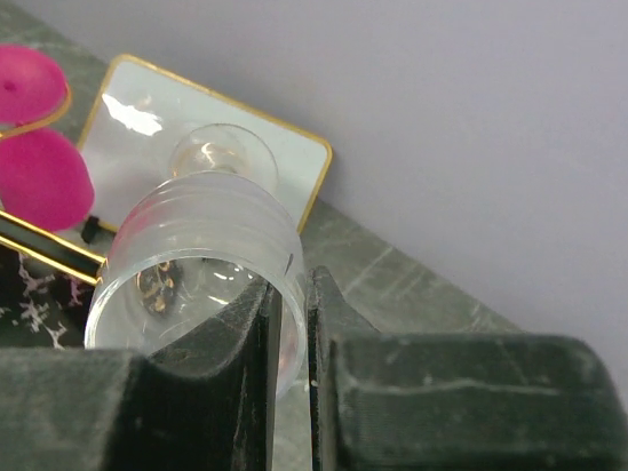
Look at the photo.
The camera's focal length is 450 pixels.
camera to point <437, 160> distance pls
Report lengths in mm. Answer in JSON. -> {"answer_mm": 533}
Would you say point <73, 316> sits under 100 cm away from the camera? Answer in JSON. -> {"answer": true}
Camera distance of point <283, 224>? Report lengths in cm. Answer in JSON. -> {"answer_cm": 16.2}
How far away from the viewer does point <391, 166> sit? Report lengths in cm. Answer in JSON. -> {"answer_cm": 57.9}
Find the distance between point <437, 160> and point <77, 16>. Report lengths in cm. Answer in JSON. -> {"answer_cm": 56.9}
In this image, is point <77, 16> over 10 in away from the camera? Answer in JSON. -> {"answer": true}
